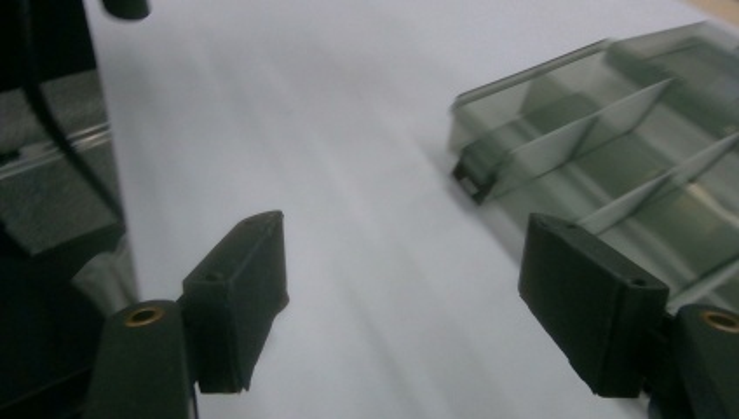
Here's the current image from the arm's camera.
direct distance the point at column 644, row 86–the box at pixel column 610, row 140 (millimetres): 68
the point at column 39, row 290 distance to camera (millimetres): 229
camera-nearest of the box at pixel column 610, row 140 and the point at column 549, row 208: point at column 549, row 208
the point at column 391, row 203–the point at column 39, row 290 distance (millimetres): 220
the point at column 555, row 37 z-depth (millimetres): 323
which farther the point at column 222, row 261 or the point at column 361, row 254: point at column 361, row 254
